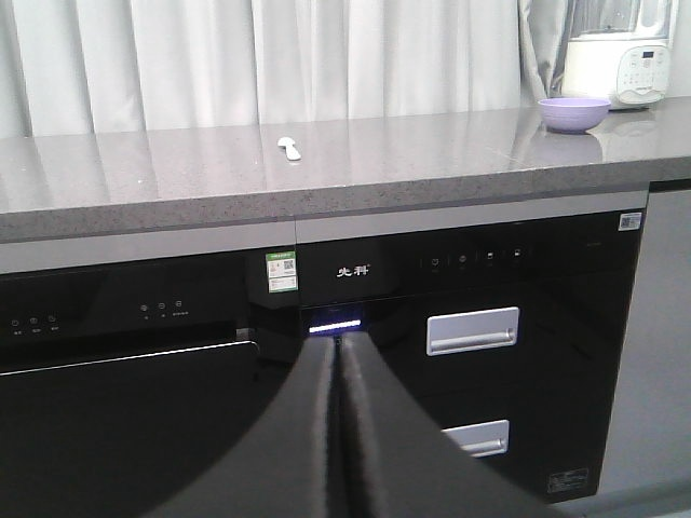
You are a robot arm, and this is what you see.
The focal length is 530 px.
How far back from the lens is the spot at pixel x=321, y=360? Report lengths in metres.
0.104 metres.
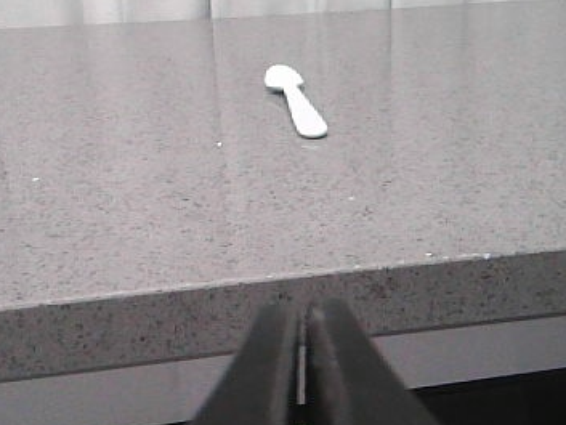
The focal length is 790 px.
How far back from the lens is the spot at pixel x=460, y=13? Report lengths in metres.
0.959 metres.
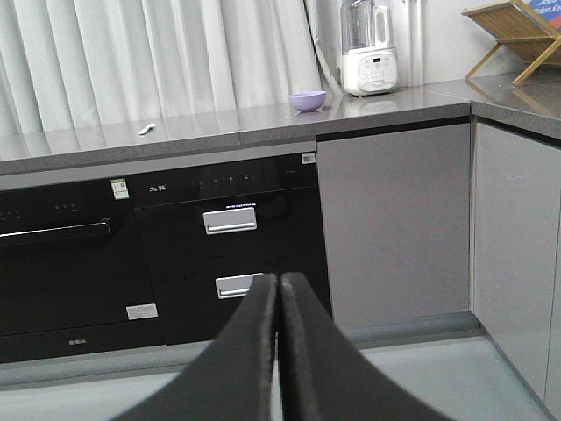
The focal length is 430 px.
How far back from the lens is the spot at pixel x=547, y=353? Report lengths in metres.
1.047 metres.
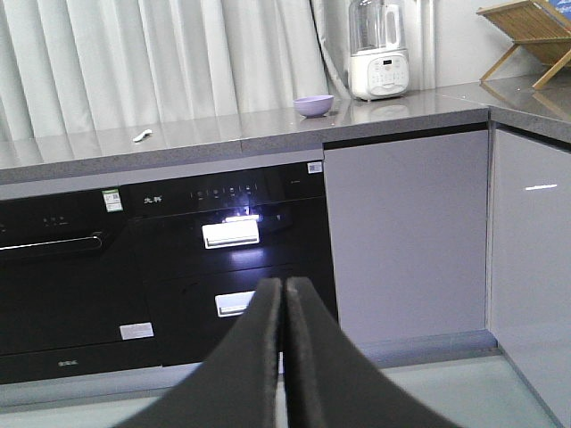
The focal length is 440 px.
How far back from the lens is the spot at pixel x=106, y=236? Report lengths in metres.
1.322 metres.
